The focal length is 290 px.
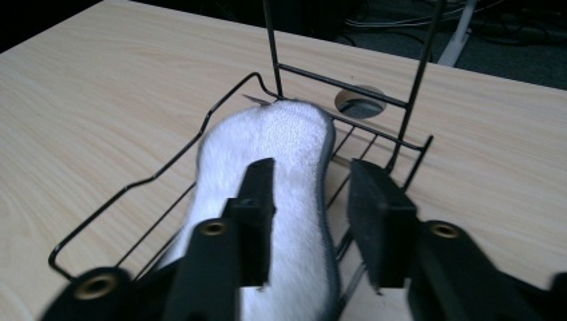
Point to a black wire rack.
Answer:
(134, 186)

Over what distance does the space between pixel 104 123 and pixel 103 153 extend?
4.6 cm

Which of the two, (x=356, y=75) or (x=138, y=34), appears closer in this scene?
(x=356, y=75)

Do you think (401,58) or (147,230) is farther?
(401,58)

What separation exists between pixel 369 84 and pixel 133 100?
0.26m

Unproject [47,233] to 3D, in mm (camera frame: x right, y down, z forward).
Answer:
(-193, 60, 236)

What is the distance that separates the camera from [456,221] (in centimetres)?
19.5

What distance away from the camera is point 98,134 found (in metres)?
0.30

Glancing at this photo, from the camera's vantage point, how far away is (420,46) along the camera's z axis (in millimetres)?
1281

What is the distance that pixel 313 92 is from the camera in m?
0.30

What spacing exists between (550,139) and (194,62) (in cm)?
36.3

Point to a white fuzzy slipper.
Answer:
(281, 134)

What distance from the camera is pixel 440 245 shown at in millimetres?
62

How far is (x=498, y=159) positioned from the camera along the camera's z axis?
0.721ft

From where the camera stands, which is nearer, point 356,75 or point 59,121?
point 356,75

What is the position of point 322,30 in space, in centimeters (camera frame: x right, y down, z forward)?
(18.2, -59.2, 131.9)

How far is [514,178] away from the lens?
20.8 cm

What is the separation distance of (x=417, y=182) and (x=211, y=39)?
320 mm

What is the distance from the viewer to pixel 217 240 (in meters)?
0.06
